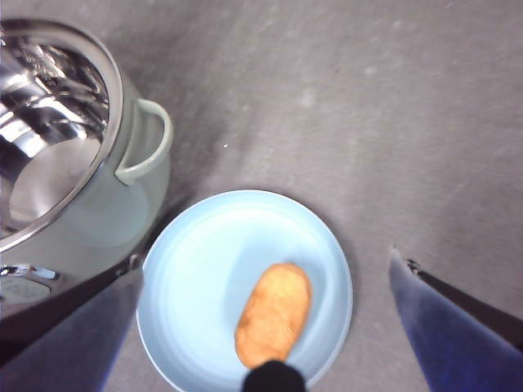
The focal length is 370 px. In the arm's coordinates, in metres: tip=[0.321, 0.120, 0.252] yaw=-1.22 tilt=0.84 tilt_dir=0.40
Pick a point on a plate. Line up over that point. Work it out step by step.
Plate: pixel (204, 245)
Spot straight below the gripper: (277, 329)
Error right in the image ~ -0.077 m
Error up in the image ~ 0.088 m
Image right, in the arm's axes = (cos(yaw), sin(yaw)) = (cos(-1.22), sin(-1.22)) = (0.344, -0.939)
Image up, in the arm's axes = (-sin(yaw), cos(yaw)) = (0.939, 0.344)
Move = error right * image right + error up * image up = -0.077 * (0.344, -0.939) + 0.088 * (0.939, 0.344) = (0.056, 0.103) m
New position = tip + move = (0.321, 0.120) + (0.056, 0.103) = (0.377, 0.223) m
Length of the move = sqrt(0.056**2 + 0.103**2) = 0.117 m
Lined up before moving (within 0.02 m)? 0.117 >= 0.02, so no
